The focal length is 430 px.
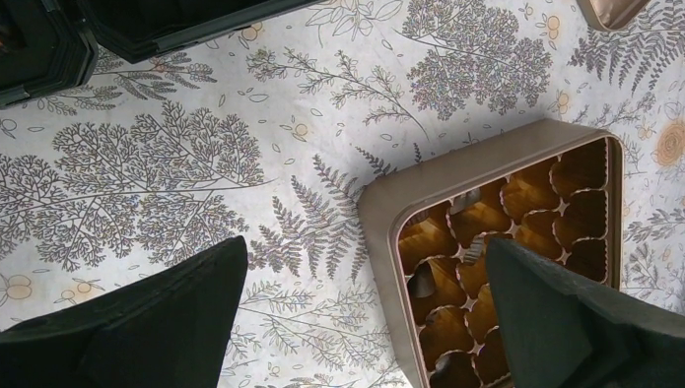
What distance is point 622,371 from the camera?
0.066 metres

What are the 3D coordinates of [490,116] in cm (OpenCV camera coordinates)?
(11.0, -5.8, 30.8)

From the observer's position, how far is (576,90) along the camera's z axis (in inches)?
12.81

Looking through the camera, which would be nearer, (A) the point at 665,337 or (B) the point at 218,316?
(A) the point at 665,337

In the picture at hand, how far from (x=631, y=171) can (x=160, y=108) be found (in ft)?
1.294

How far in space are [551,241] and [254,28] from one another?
0.832 feet

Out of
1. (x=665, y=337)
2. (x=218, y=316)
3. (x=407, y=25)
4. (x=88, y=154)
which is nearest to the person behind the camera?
(x=665, y=337)

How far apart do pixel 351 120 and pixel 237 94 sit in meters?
0.072

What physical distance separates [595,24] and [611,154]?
0.339ft

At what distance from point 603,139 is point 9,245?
0.369m

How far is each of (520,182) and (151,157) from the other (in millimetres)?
243

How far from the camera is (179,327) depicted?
0.100 metres

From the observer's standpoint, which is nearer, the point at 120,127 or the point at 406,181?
the point at 120,127

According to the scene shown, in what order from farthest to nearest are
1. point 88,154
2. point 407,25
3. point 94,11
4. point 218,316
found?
1. point 407,25
2. point 88,154
3. point 94,11
4. point 218,316

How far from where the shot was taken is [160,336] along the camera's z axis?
0.091m

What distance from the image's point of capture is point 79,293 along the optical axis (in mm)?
258

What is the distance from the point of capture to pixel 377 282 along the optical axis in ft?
1.039

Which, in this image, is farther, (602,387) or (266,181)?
(266,181)

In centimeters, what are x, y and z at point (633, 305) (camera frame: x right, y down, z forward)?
(5.9, 2.3, 8.1)

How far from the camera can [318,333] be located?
1.047 ft

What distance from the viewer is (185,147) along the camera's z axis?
0.822ft

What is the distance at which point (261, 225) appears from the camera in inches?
10.99

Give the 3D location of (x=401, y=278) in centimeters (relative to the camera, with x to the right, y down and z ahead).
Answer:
(3.7, 5.2, 26.2)
